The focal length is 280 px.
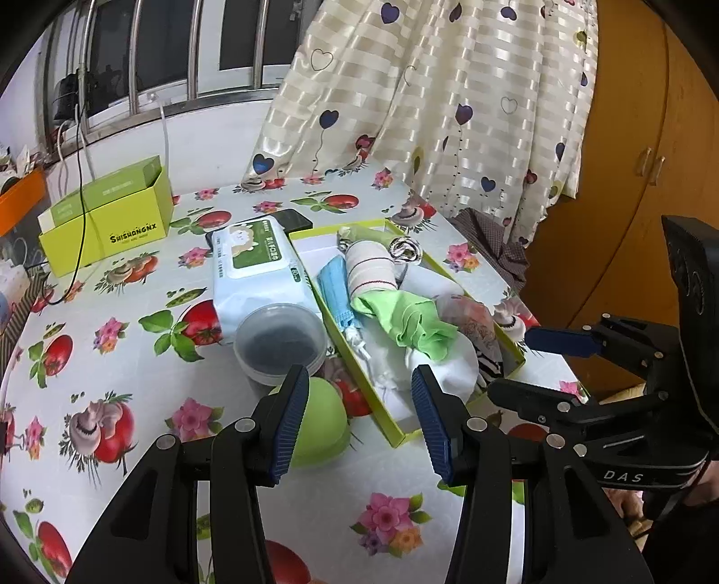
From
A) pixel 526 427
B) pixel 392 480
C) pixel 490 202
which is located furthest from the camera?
pixel 490 202

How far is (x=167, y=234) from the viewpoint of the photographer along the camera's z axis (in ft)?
1.272

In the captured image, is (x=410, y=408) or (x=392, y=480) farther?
(x=410, y=408)

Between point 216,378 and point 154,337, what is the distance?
100mm

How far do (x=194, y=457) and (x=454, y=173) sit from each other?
0.858m

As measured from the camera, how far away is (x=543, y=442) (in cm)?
6.3

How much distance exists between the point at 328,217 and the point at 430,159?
31.8cm

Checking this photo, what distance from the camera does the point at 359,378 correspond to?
22.2cm

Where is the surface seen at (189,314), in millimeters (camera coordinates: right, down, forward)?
(-189, 15, 271)

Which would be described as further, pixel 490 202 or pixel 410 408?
pixel 490 202

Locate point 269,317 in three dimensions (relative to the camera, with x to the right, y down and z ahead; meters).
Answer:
(-0.068, 0.012, 0.208)

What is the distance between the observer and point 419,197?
1.487 ft

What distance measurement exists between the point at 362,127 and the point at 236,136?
0.273 m

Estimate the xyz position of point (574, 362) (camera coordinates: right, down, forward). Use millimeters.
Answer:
(821, 229, 790)

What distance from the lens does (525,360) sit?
9.08 inches

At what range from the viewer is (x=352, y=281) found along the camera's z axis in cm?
25.2

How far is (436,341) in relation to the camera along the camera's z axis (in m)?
0.204

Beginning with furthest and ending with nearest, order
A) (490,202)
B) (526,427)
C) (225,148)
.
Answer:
1. (490,202)
2. (225,148)
3. (526,427)

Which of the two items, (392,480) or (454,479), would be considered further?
(392,480)

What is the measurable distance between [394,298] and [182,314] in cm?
23.4

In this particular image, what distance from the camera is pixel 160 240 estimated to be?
1.222 feet

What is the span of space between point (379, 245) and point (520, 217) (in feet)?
2.545

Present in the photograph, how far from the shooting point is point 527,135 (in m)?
0.563
